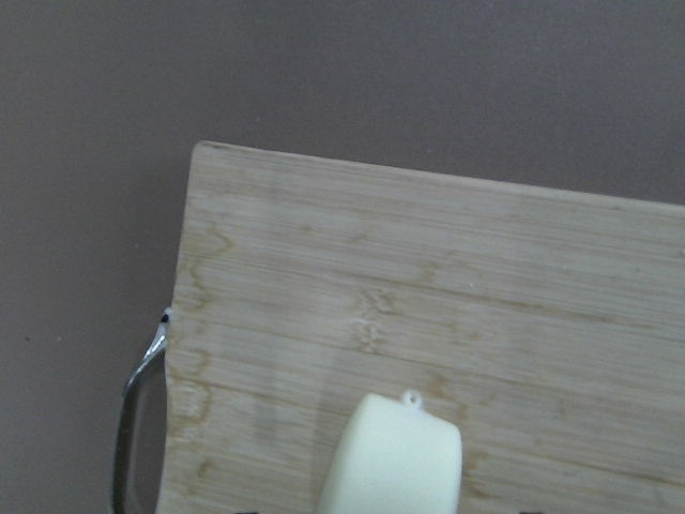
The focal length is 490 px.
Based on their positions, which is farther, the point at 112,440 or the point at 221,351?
the point at 112,440

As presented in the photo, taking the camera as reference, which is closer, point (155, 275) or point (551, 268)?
point (551, 268)

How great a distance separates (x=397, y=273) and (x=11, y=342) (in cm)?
16.9

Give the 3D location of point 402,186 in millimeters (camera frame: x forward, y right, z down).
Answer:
(166, 20, -23)

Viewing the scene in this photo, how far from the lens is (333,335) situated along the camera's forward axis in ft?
0.558

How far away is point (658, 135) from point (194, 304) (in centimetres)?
17.3

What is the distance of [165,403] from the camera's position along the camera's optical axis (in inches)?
7.80

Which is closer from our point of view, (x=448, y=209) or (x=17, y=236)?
(x=448, y=209)

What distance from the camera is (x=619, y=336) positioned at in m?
0.157

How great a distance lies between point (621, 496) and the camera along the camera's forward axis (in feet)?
0.519

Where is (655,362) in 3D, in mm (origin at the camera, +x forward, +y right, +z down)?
(156, 98, 34)

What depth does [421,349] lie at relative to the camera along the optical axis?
16.6cm

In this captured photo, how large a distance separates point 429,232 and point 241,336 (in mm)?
75

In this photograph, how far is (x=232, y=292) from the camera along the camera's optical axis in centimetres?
17.5

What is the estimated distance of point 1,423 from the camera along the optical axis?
0.699 ft

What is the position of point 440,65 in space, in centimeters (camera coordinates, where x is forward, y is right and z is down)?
(18.1, 3.5, -6.9)

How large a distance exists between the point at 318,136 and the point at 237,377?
0.307ft

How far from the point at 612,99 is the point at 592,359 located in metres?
0.090

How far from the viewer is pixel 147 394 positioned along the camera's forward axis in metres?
0.199

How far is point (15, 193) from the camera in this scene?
0.685 feet

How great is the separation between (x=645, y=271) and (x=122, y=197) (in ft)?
0.633
